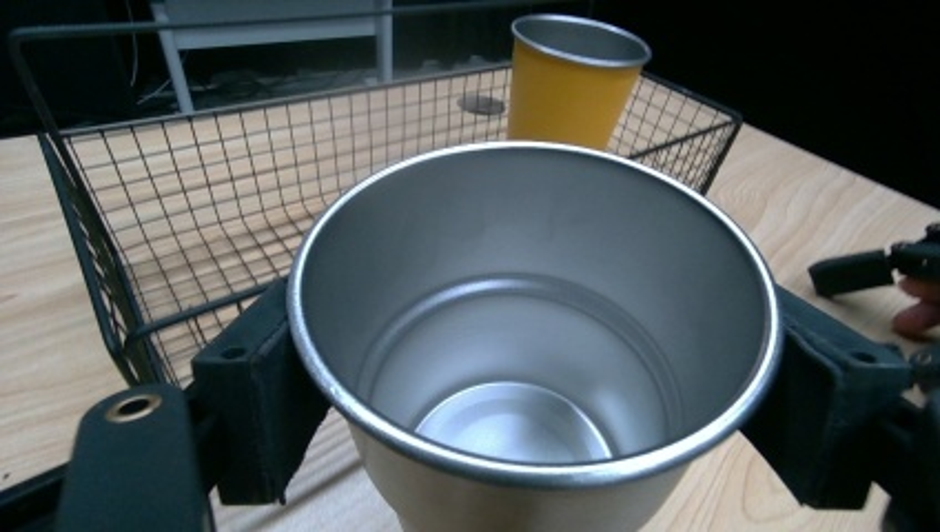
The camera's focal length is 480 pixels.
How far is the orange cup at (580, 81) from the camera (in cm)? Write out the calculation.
Actual size: about 6.9 cm
Edge pixels: (514, 74), (633, 87)
Apparent size = sqrt((633 - 514)^2 + (87 - 74)^2) = 120 px
Depth = focal length * actual size / apparent size = 480 * 6.9 / 120 = 27.6 cm
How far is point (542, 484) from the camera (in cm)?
4.9
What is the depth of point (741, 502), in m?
0.204
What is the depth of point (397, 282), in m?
0.098
